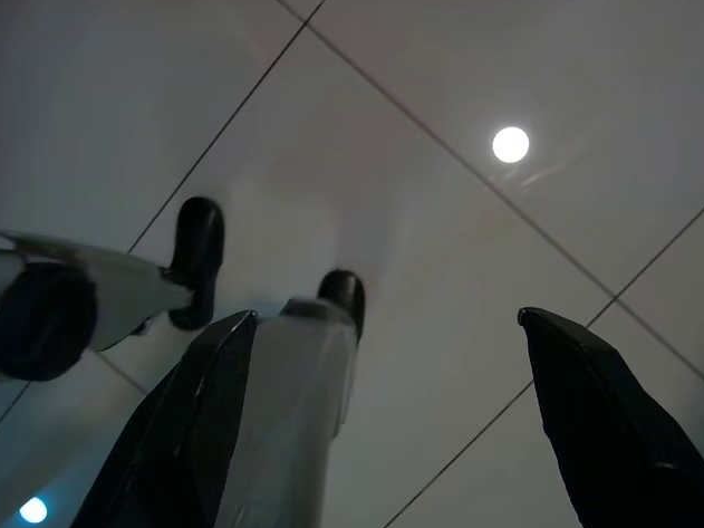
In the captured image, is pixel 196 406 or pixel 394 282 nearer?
pixel 196 406

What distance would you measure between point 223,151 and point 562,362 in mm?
587

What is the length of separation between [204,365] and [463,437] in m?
0.606

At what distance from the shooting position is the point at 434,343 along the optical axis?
0.606m

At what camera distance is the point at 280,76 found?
598 mm

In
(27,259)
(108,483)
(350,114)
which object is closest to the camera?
(108,483)

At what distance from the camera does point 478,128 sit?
0.594 meters

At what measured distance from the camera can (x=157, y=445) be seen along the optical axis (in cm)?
6.8

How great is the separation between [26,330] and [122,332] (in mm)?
108

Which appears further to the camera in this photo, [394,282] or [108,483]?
[394,282]

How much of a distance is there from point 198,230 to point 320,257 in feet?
0.561

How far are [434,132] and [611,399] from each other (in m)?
0.557

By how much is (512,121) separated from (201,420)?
0.607 meters

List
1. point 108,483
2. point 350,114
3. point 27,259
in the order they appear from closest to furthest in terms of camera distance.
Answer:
point 108,483 → point 27,259 → point 350,114

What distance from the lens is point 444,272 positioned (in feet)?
1.976

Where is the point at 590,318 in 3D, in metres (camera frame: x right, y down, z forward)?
(0.319, 0.073, 0.602)

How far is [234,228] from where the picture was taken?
0.615m

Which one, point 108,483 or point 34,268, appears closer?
point 108,483

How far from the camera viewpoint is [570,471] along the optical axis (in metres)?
0.087

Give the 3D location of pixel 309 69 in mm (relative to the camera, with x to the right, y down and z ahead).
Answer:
(-56, -258, 595)

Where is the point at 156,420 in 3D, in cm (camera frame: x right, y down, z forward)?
(-3.1, 2.5, 7.2)

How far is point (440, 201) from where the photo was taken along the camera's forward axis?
0.600m

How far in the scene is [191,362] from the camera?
0.084 m
